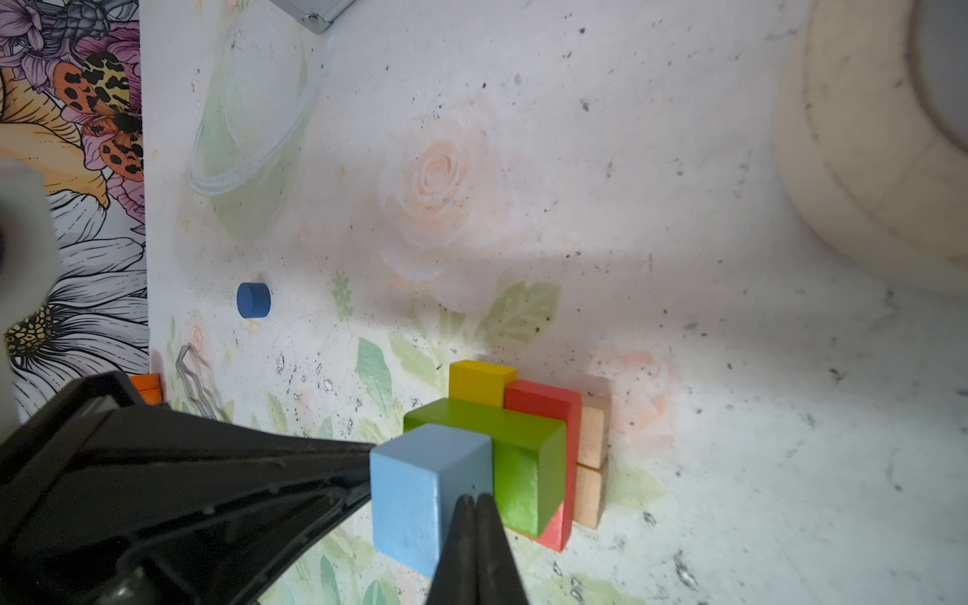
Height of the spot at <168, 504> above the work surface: 5.2 inches
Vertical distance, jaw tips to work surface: 3.3 inches
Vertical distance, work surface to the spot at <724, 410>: 0.0 inches
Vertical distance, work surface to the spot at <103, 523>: 5.6 inches
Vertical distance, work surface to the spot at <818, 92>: 1.4 inches
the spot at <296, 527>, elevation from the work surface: 3.9 inches
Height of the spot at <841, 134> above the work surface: 1.4 inches
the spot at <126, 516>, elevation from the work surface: 5.5 inches
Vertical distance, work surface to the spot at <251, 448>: 4.4 inches
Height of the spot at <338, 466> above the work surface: 3.7 inches
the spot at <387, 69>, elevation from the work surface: 0.0 inches
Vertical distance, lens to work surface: 6.3 inches
